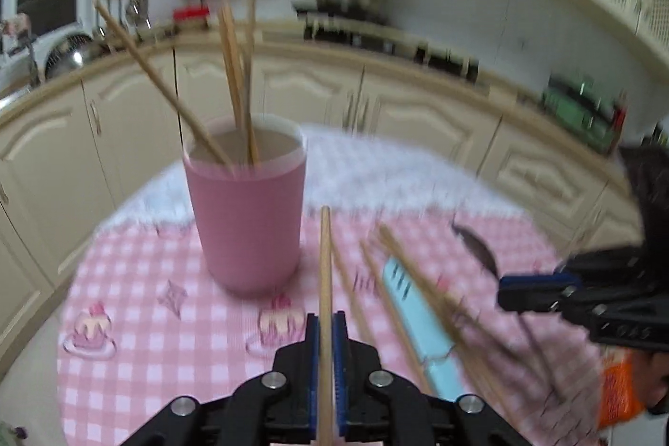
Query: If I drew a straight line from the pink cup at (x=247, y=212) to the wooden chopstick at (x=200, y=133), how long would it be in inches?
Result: It comes to 2.7 in.
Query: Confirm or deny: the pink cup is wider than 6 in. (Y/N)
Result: N.
